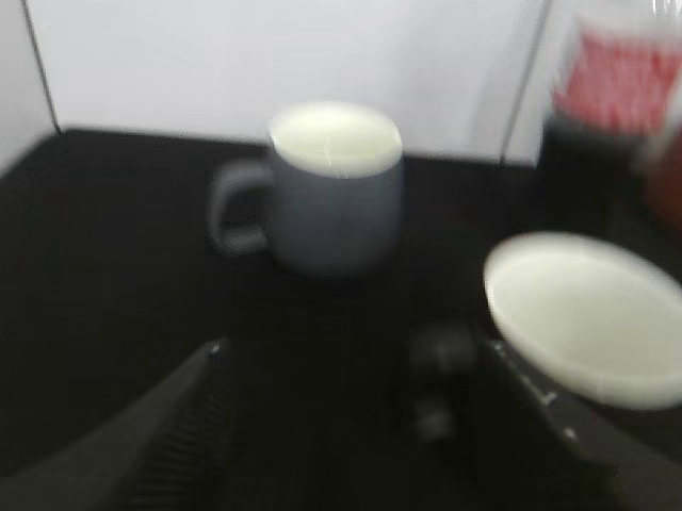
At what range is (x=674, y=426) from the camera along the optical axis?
0.244 meters

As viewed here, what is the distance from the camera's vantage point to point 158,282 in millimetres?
300

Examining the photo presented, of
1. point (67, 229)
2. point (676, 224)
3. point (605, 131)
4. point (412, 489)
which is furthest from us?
point (676, 224)

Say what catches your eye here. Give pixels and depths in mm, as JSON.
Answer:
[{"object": "black cup", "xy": [336, 218], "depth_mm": 293}]

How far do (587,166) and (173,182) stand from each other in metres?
0.277

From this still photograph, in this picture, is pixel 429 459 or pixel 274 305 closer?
pixel 429 459

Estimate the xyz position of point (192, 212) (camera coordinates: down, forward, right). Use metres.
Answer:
(-0.018, 0.357, -0.101)

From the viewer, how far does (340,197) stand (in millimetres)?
285

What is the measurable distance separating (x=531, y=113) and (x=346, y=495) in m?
0.345

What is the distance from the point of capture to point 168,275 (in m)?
0.305

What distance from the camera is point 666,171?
38.7cm

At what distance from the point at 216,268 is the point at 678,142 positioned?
33.4 centimetres

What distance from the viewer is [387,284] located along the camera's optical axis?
0.312m

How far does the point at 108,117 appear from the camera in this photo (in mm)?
451

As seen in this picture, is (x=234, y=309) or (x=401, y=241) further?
(x=401, y=241)

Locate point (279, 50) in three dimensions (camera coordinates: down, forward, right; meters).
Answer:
(-0.147, 0.413, -0.048)

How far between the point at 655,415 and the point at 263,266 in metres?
0.217

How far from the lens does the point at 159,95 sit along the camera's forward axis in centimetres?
43.8
